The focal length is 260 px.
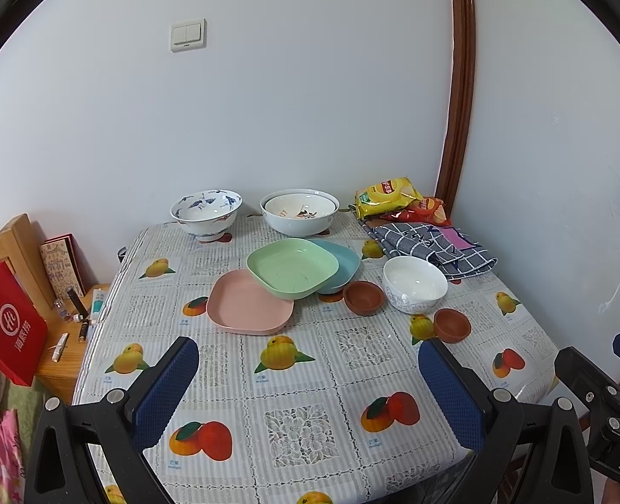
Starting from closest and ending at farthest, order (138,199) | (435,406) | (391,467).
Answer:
(391,467) → (435,406) → (138,199)

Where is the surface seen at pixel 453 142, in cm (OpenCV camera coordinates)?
(47.3, -36.9, 72.6)

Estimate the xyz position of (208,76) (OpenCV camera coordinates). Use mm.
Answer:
(-251, -444, 518)

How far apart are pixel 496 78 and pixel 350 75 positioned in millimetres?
450

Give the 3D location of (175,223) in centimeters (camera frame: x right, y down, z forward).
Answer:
(-38.4, -8.4, 68.0)

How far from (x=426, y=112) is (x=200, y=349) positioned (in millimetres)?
865

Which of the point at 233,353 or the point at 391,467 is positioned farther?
the point at 233,353

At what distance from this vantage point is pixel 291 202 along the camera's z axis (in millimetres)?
717

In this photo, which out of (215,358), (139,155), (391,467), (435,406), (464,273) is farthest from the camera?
(139,155)

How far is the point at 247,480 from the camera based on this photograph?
204 millimetres

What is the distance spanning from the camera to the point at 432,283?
0.451m

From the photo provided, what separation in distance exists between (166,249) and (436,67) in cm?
94.3

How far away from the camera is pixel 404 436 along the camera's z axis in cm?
25.5

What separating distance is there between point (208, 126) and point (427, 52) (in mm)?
683

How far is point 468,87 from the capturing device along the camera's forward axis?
23.86 inches

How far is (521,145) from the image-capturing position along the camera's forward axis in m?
0.500

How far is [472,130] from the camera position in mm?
666

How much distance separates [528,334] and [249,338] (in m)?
0.538

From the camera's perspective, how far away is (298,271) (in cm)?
47.3

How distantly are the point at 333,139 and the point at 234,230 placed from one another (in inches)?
14.56

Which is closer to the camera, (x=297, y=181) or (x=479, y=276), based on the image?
(x=479, y=276)

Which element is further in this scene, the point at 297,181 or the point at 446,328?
the point at 297,181

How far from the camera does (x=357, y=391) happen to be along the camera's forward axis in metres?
0.314
